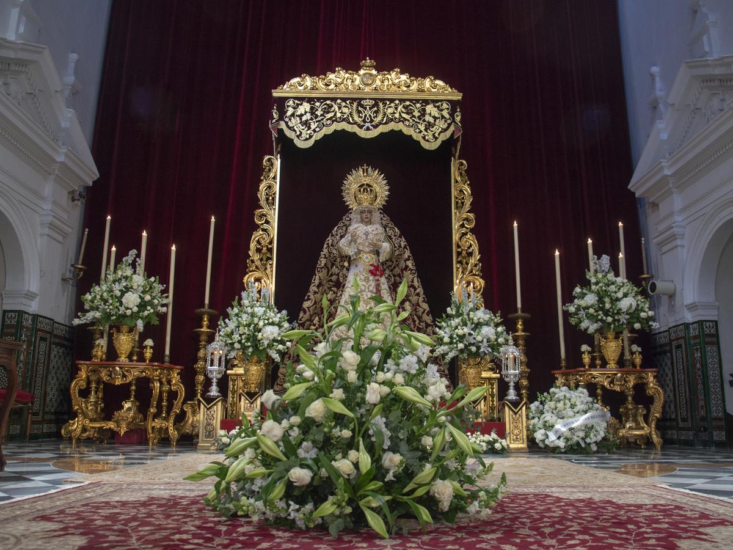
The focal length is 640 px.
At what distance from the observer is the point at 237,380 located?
260 inches

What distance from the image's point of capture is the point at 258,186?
8238mm

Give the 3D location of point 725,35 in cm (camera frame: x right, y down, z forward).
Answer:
(417, -279, 738)

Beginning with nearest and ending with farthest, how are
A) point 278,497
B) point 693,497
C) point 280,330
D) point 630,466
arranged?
point 278,497 < point 693,497 < point 630,466 < point 280,330

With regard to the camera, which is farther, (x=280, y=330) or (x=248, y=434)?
(x=280, y=330)

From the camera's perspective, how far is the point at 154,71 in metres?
8.66

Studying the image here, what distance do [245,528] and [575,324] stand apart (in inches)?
222

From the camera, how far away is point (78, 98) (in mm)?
8214

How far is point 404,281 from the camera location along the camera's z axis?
2.19 m

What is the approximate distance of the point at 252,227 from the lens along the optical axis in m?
8.10

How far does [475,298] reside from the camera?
7082 mm

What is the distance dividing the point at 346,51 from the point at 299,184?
2.24 m

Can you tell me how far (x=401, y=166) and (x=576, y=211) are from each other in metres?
2.41

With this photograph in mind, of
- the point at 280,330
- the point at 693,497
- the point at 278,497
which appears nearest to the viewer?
the point at 278,497

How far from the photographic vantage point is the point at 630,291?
6.83 meters

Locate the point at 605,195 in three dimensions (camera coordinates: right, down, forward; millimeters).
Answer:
(3194, -1056, 8491)

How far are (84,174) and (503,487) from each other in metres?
7.03

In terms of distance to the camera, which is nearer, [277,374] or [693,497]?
[693,497]

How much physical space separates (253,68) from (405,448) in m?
7.53

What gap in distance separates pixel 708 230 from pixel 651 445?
252 cm

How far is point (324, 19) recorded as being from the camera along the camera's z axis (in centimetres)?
898

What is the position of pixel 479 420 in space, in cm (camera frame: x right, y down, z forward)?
(114, 148, 644)

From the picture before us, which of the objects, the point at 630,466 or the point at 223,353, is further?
the point at 223,353
